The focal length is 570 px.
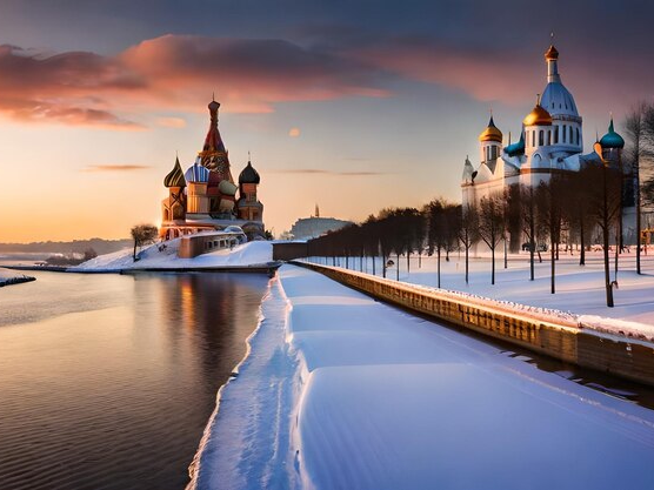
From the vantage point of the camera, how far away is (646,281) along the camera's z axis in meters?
28.1

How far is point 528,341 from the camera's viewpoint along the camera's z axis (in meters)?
20.4

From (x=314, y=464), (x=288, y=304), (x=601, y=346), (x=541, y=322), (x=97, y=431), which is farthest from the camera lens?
(x=288, y=304)

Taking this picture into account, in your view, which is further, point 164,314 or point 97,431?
point 164,314

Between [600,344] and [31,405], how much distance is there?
15.5 m

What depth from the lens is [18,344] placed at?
2500 cm

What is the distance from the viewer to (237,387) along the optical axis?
1614 cm

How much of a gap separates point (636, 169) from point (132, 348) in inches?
1313

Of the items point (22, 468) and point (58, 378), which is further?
point (58, 378)

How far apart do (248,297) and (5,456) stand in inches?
1475

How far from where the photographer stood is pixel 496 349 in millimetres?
21063

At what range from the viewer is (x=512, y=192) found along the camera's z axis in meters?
58.2

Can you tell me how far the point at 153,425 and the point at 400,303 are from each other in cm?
2615

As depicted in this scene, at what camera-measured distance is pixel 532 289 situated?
103ft

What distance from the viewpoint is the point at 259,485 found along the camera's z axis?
29.7 ft

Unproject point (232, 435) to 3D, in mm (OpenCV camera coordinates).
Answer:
(-1970, 3969, 11916)

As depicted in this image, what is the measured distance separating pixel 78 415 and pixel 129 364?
649cm

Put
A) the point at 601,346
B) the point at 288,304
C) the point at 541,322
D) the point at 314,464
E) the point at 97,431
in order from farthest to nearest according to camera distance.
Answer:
the point at 288,304 > the point at 541,322 > the point at 601,346 > the point at 97,431 > the point at 314,464

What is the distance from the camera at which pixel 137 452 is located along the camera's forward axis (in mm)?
11282

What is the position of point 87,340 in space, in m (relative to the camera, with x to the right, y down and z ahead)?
(-10.91, 4.35, 26.17)

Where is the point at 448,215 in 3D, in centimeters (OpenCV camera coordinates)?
(1348, -325, 6302)

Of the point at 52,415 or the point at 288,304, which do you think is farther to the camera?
the point at 288,304

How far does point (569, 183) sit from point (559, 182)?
130 inches
